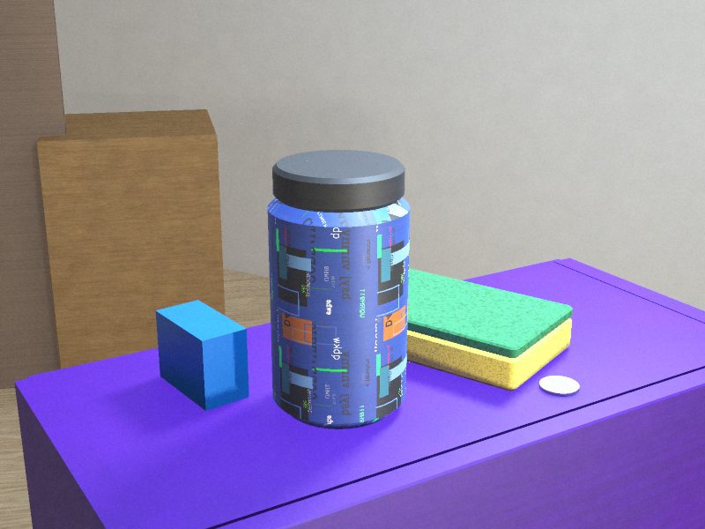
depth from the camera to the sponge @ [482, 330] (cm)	49
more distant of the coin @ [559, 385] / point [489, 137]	point [489, 137]
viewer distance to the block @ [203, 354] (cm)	45
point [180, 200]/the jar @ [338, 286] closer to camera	jar @ [338, 286]
